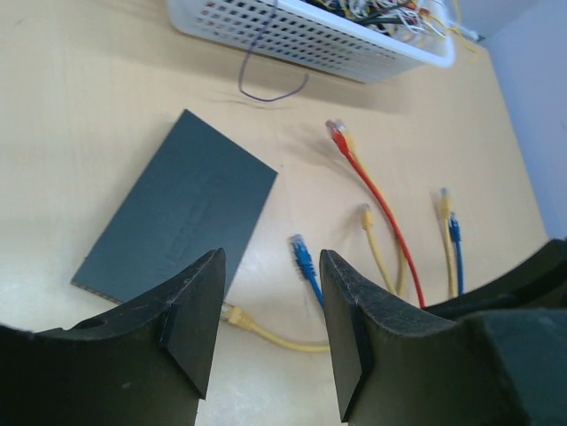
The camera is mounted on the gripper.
In this picture, how far from the camera is pixel (328, 385)? [centimetres] Roughly is fine. Leave out the unit. 32
From where the camera sits, does pixel (304, 139) lie nearer than pixel (197, 189)? Return a boolean. False
how far apart pixel (386, 79) and pixel (197, 189)
[centimetres] Roughly is fine. Leave out the unit. 36
Now determine: pixel (386, 79) or pixel (219, 407), which is farther from the camera? pixel (386, 79)
what depth is pixel (272, 312) at
[centimetres] Roughly is fine. Leave out the unit. 31
